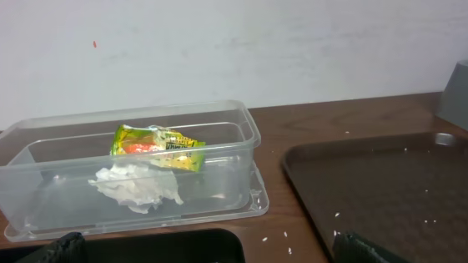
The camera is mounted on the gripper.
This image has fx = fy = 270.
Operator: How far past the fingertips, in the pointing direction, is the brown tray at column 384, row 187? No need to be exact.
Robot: The brown tray at column 384, row 187 is 23 cm ahead.
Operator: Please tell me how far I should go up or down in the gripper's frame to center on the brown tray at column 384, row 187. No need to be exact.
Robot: Move the gripper 13 cm down.
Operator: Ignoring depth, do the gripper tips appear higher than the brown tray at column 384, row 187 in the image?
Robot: No.
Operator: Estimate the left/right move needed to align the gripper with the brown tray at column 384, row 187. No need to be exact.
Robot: Something like 23 cm to the right.
